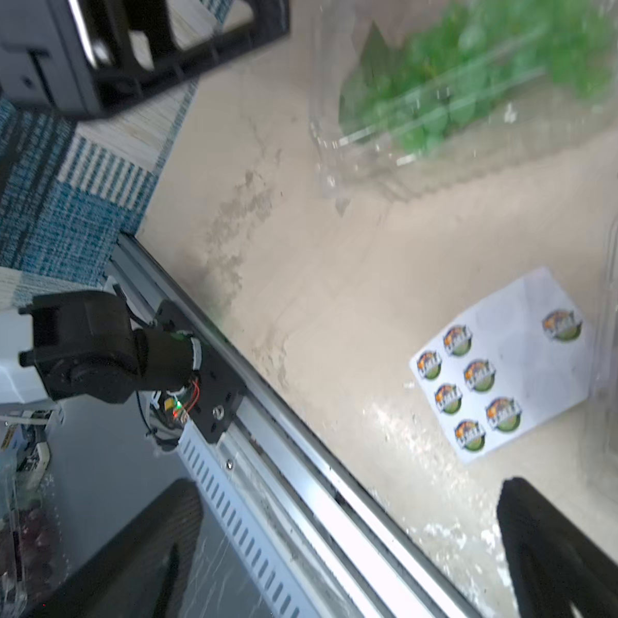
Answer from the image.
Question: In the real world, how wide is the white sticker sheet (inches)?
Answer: 4.4 inches

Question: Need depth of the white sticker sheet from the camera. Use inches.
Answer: 9.1 inches

